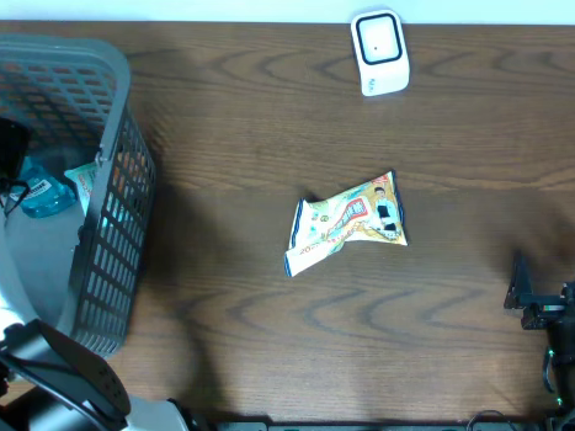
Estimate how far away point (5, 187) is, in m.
0.690
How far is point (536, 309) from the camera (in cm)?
69.5
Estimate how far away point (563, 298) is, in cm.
69.9
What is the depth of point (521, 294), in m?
0.701
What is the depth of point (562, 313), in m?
0.692
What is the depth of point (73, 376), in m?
0.429
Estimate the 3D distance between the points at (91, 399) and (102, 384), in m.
0.023
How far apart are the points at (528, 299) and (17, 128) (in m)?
0.673
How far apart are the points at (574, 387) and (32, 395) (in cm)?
54.8
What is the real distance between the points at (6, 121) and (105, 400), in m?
0.428
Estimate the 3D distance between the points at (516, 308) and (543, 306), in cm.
4.5
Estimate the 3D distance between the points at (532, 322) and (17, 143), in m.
0.678
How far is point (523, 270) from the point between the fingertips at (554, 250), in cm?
6.7
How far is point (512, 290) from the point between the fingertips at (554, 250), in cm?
7.9
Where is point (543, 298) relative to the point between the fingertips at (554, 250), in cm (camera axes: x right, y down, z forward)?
-3.8, 5.6, -6.4
